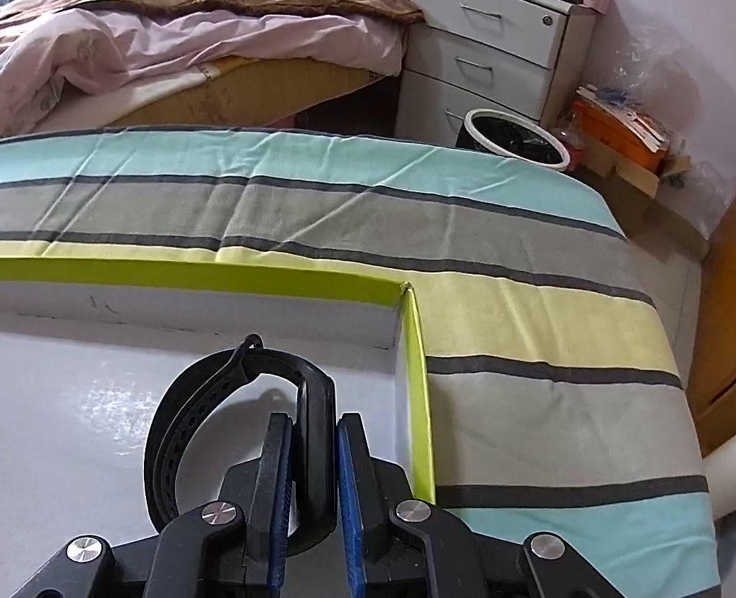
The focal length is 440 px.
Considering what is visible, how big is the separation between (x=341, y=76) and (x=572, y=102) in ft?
2.102

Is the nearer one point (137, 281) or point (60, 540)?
point (60, 540)

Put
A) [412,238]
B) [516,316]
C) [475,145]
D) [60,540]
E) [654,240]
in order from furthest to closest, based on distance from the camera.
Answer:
[654,240], [475,145], [412,238], [516,316], [60,540]

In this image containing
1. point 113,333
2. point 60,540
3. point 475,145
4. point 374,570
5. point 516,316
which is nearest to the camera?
point 374,570

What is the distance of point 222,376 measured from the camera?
4.92 inches

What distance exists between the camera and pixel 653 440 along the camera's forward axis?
14.7 centimetres

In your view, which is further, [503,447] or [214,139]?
[214,139]

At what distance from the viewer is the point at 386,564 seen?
6.3 cm

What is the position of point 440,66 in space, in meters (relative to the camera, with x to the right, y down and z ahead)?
(0.198, -0.583, 0.981)

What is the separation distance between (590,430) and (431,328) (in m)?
0.077

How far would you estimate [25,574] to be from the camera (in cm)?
8.4

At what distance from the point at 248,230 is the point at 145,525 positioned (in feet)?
0.454

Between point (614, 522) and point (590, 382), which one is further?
point (590, 382)

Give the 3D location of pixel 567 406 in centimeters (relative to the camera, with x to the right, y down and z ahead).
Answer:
(8.0, 4.1, 15.5)

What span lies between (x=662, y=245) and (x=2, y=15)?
118.79 inches

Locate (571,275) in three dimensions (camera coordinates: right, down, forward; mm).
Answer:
(104, -13, 205)

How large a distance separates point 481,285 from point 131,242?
166mm

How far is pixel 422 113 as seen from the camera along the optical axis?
1099 millimetres

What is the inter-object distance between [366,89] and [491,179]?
40.26 inches

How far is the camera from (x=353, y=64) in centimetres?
88.8

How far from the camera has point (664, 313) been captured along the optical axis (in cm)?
97.1

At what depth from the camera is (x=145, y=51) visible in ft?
1.969

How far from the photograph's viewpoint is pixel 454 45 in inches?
36.13
